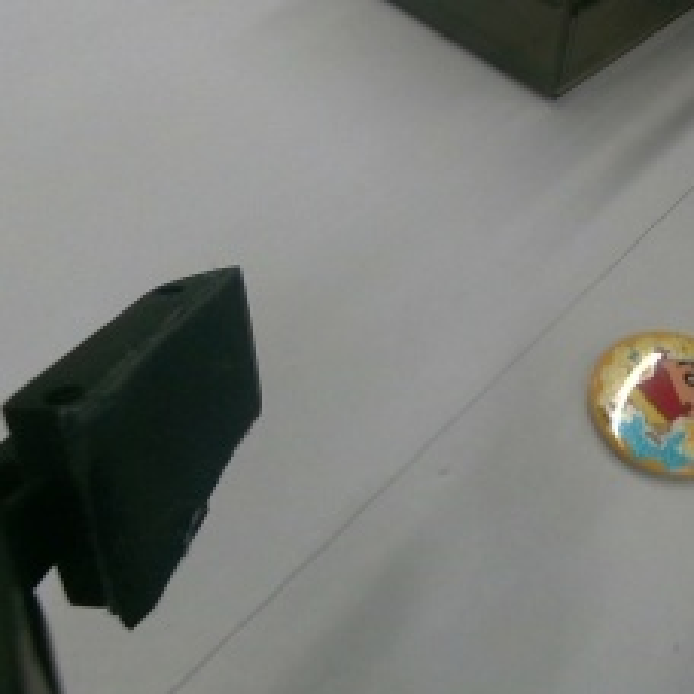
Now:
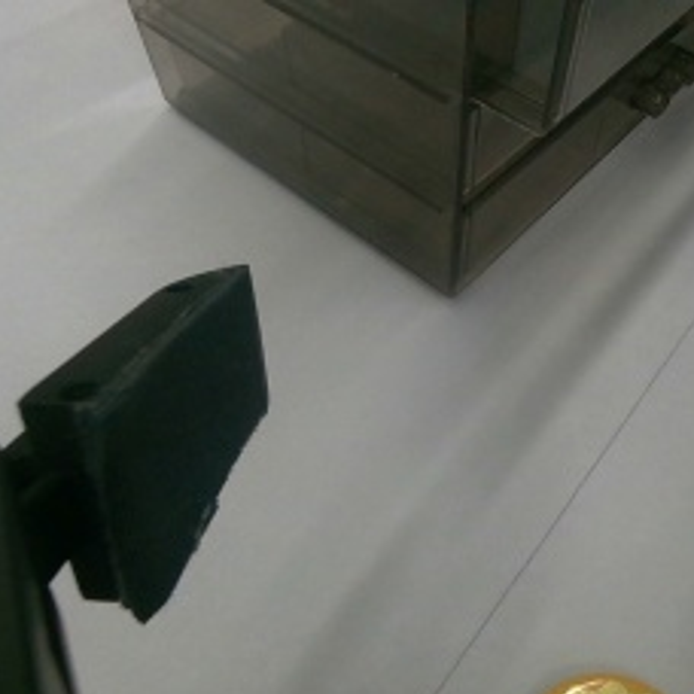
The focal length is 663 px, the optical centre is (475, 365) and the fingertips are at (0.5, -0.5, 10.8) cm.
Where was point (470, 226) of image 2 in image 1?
[576, 26]
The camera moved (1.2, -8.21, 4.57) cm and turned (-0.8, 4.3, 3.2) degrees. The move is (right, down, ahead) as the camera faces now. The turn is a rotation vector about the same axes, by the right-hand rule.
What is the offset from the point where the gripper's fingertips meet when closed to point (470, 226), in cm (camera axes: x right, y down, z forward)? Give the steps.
Match in image 1: (576, 26)
Lens distortion: small
Corrected for the turn = (576, 26) rotated by (0.8, -4.3, -3.2) degrees = (507, 13)
Parallax in y = 13 − 226 = -213 px
Pixels from centre = 13 − 365 = -352 px
Depth = (focal length × move down − pixels from centre × move ahead) ÷ parallax = (663 × (-8.21) − (-352) × 4.57) ÷ (-213) = (-5443.23 − (-1608.64)) ÷ (-213) = -3834.59 ÷ (-213) = 18.0 cm
Right of the camera = (x − centre x) × depth ÷ focal length = (470 − 475) × 18.0 ÷ 663 = -0.1 cm
Down from the camera = (y − centre y) × depth ÷ focal length = (226 − 365) × 18.0 ÷ 663 = -3.8 cm
Offset = (right, down, depth) − fingertips = (-0.1, -3.8, 18.0) − (0.5, -0.5, 10.8) = (-0.6, -3.3, 7.2) cm
Is that point where the fingertips would close? no
